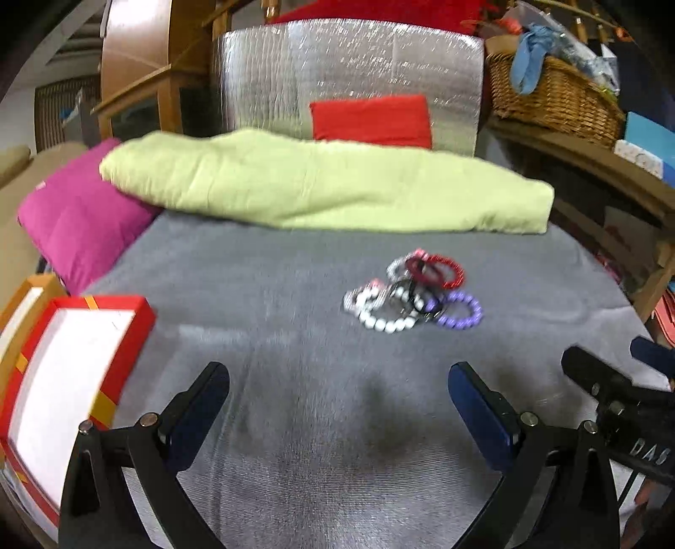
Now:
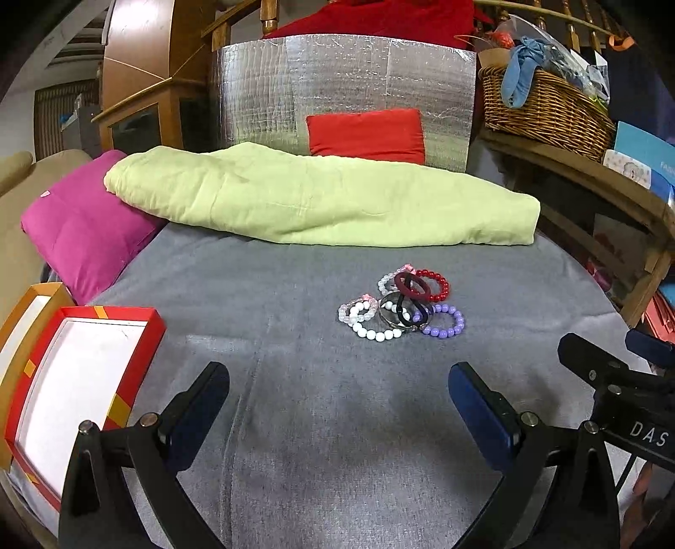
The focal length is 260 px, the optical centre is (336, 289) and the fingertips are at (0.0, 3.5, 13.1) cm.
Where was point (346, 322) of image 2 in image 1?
[352, 311]
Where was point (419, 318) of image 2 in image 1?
[432, 307]
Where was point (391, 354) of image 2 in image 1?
[402, 346]
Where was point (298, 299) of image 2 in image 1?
[300, 287]
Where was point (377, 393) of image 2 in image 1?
[387, 390]
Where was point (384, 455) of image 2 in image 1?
[392, 460]
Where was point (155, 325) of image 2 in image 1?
[145, 315]
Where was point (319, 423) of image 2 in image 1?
[322, 426]
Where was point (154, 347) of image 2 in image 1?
[142, 338]
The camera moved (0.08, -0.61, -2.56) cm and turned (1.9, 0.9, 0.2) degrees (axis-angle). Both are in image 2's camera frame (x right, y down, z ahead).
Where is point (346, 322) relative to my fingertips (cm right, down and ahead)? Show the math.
In image 1: (352, 311)
Lens distortion: small
With the camera's turn undone = (352, 311) rotated by (-1.9, -0.9, -0.2) degrees = (348, 320)
Shift in x = 348 - 346 = 2 px, too small to triangulate
Estimated depth ~ 27.6 cm
Right of the camera = (x - centre x) * depth / focal length = (346 - 336) * 27.6 / 260 = 1.1 cm
Down from the camera = (y - centre y) * depth / focal length = (322 - 289) * 27.6 / 260 = 3.5 cm
Offset = (right, down, depth) - fingertips = (1.1, 3.5, 27.6) - (0.0, 3.5, 13.1) = (1.1, 0.0, 14.5) cm
Between the fingers? no
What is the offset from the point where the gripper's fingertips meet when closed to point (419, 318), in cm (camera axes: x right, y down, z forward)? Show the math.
In image 1: (432, 307)
Lens distortion: small
With the camera's turn undone = (432, 307) rotated by (-1.9, -0.9, -0.2) degrees = (428, 315)
Shift in x = 428 - 419 = 9 px, too small to triangulate
Estimated depth ~ 27.5 cm
Right of the camera ~ 9.1 cm
Down from the camera ~ 3.2 cm
Offset = (right, down, depth) - fingertips = (9.1, 3.2, 27.5) - (0.0, 3.5, 13.1) = (9.1, -0.3, 14.4) cm
Between the fingers? no
